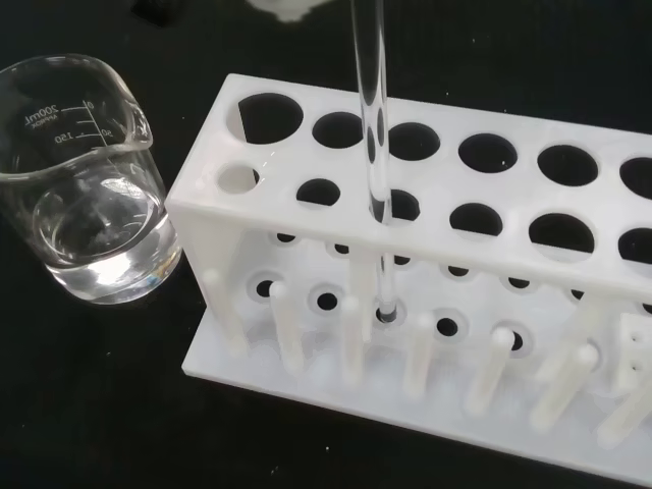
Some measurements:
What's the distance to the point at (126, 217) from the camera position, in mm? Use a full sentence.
The point at (126, 217) is at a depth of 270 mm.
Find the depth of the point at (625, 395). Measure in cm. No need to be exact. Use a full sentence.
The point at (625, 395) lies at roughly 26 cm from the camera.
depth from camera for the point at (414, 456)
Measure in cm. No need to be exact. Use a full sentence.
The z-distance from the camera to the point at (414, 456) is 26 cm.
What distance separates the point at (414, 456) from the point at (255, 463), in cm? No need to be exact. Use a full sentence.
The 3D distance between the point at (414, 456) and the point at (255, 463) comes to 7 cm.
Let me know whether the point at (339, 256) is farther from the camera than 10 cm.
yep
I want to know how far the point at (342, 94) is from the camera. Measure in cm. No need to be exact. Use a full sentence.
The depth of the point at (342, 94) is 25 cm.
